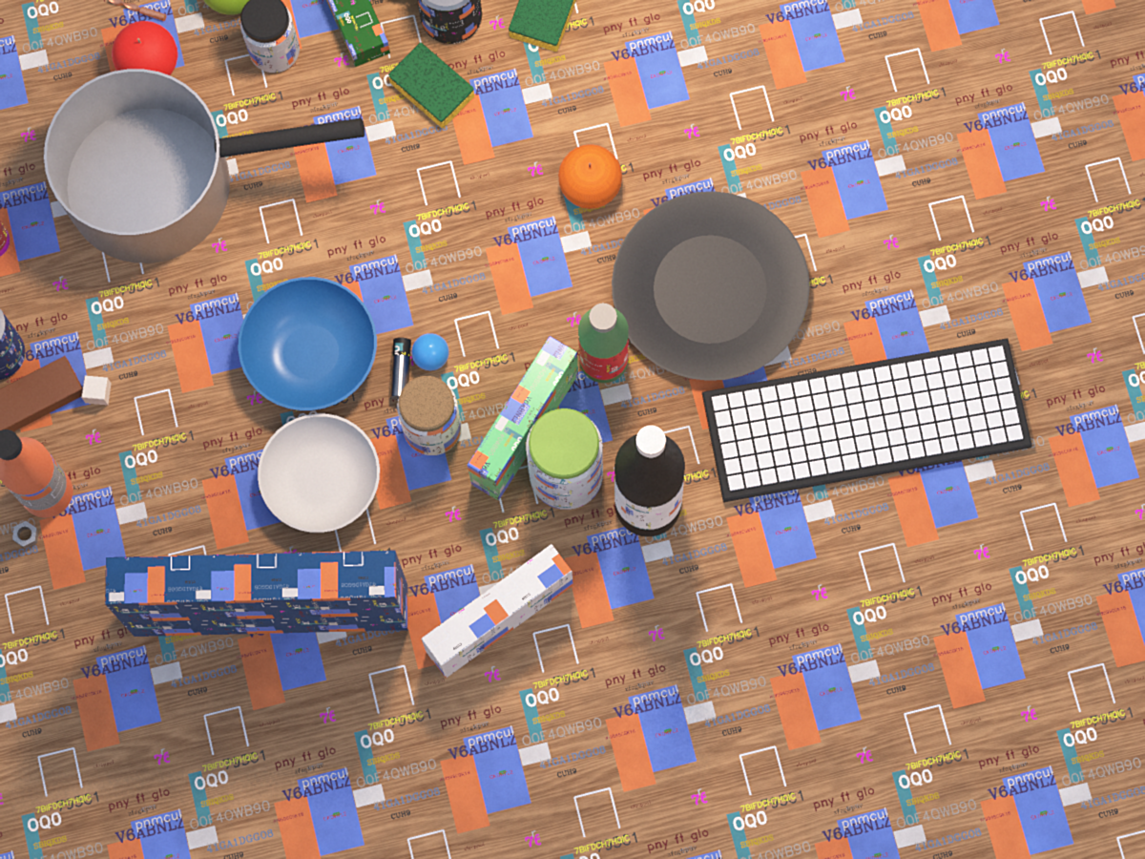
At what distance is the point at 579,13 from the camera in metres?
3.428

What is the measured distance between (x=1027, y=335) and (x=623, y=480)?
0.551 meters

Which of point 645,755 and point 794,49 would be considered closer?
point 645,755

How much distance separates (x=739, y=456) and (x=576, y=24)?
56.6 cm

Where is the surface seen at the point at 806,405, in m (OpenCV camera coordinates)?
(0.268, -0.028, 3.286)

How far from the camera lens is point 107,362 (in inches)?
131.09

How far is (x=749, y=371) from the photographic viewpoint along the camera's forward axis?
3.294 metres

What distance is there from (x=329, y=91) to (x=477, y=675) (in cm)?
72.3

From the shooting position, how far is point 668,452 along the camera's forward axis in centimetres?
305.7

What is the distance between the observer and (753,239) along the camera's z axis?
334.6 centimetres

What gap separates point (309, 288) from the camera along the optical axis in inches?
130.66

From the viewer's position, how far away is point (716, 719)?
10.550 ft

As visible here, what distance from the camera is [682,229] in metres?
3.350

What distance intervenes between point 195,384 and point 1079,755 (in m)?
1.090

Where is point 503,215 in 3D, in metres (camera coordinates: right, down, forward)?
(-0.081, -0.251, 3.367)

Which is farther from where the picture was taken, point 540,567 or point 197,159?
point 197,159

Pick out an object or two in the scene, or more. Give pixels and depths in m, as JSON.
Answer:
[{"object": "box", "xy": [498, 611], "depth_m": 3.164}, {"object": "bowl", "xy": [307, 344], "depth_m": 3.327}]
